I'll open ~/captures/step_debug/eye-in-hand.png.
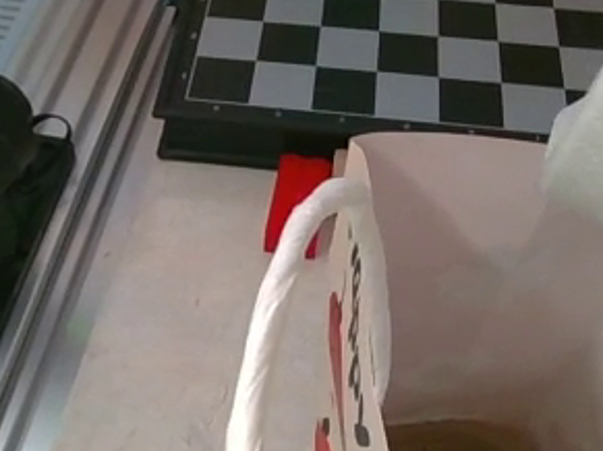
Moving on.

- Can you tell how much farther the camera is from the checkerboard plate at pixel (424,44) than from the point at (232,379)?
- 10.9 cm farther.
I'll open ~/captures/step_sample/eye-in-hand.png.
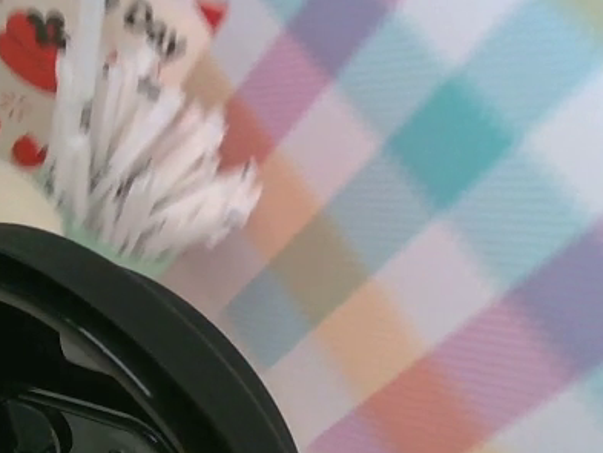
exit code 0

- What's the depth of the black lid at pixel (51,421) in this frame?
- About 10.5 cm.
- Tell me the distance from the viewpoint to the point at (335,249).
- I'd estimate 59.6 cm.
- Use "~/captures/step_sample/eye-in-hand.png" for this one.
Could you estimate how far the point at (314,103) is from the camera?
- Close to 61.9 cm.
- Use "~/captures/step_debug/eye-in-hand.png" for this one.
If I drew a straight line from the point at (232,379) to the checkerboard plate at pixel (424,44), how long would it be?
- Close to 26.2 cm.
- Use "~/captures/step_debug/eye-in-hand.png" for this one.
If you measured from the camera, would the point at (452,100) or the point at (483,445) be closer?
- The point at (483,445) is nearer.
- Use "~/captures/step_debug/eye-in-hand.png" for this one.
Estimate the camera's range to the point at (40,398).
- The depth is 43.5 cm.
